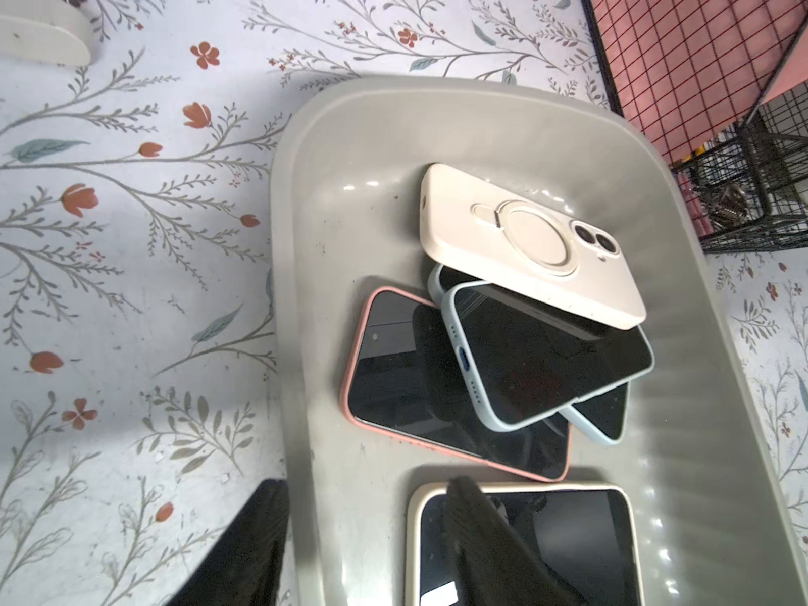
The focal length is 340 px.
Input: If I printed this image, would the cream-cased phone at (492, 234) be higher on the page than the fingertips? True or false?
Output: True.
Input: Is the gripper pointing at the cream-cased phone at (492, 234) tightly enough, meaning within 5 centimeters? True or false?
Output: False
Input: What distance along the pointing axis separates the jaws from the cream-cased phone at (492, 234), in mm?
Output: Estimated 130 millimeters.
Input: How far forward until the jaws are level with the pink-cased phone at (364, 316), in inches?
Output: Roughly 4 inches.
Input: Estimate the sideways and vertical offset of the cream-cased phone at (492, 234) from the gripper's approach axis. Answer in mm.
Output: It's 75 millimeters to the right and 32 millimeters up in the gripper's frame.
